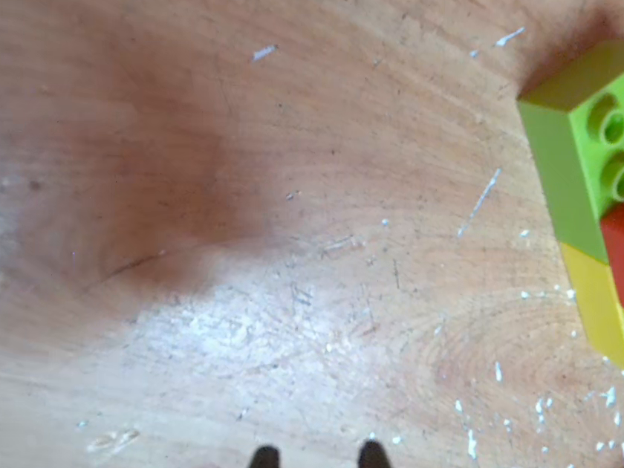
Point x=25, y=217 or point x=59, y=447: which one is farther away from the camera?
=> Point x=59, y=447
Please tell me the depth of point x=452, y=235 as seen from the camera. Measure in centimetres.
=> 15 centimeters
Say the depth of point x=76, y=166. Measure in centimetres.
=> 10 centimeters
